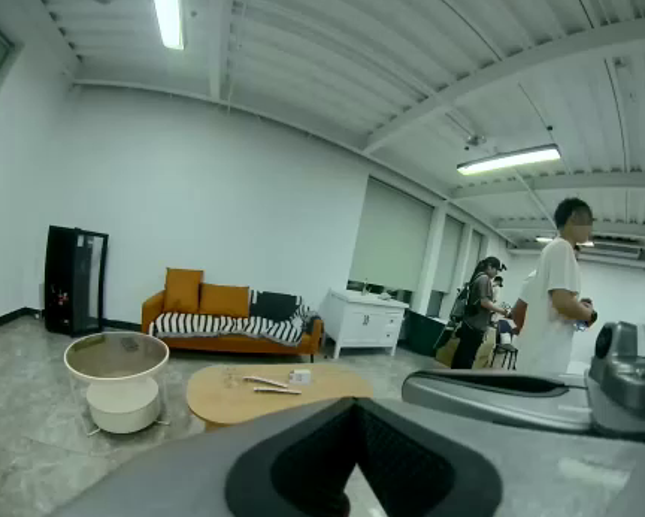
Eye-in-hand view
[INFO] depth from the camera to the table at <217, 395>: 0.90 metres.
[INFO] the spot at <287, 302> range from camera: 2.76 metres.
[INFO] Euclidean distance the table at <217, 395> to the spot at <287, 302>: 1.87 metres.
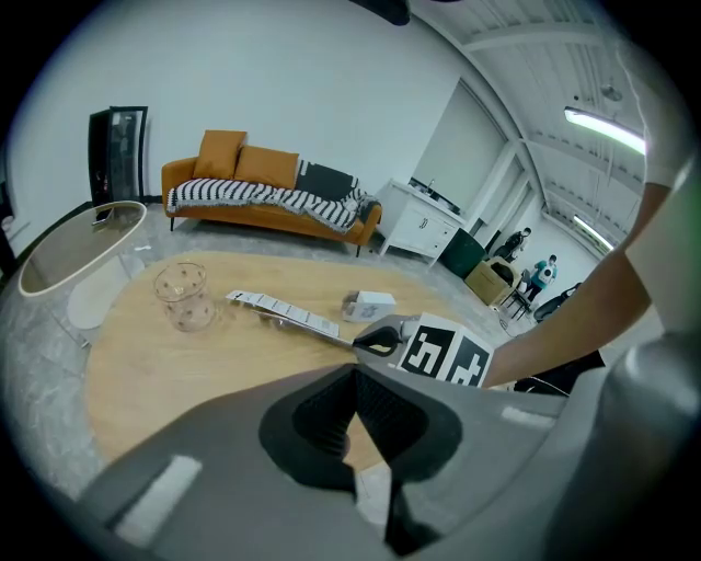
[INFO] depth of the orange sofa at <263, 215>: 1.05 metres.
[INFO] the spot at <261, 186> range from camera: 1.12 metres.
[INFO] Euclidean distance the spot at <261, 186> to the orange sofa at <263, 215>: 0.31 metres.
